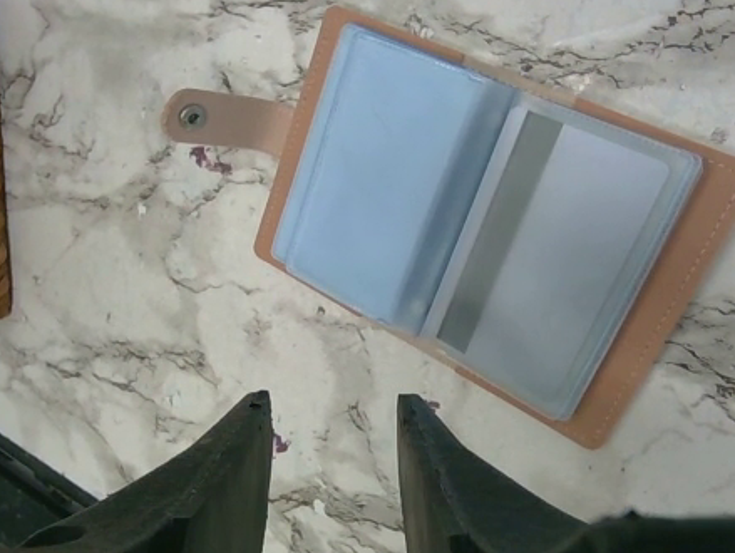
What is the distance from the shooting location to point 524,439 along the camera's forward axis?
0.786ft

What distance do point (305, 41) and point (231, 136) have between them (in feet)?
0.156

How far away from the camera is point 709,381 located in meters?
0.207

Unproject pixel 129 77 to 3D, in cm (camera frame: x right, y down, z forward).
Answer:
(-11.2, -9.4, 31.4)

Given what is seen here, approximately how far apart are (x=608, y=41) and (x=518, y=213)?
0.196 ft

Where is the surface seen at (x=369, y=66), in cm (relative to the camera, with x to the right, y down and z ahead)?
(0.1, -7.5, 24.1)

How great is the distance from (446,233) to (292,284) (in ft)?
0.259

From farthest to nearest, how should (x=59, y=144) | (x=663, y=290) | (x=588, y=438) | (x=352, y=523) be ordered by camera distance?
(x=59, y=144)
(x=352, y=523)
(x=588, y=438)
(x=663, y=290)

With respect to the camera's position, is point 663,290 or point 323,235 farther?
point 323,235

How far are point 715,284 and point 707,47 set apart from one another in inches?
2.77

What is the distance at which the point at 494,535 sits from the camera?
2.74 inches

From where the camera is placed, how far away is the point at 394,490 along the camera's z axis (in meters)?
0.270

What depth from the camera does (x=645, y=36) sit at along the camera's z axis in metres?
0.206

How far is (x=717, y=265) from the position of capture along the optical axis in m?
0.203

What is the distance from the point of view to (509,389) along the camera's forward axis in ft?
0.749

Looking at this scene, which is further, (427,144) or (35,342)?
(35,342)

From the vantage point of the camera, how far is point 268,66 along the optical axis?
27.5 centimetres

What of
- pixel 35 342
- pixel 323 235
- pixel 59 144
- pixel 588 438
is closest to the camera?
pixel 588 438

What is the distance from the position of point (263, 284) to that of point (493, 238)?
0.110m

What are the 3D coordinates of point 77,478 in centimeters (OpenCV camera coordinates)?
(-17.2, 12.0, 37.8)

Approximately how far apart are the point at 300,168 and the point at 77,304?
171 millimetres

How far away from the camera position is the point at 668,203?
196 mm

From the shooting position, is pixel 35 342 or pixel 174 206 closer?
pixel 174 206
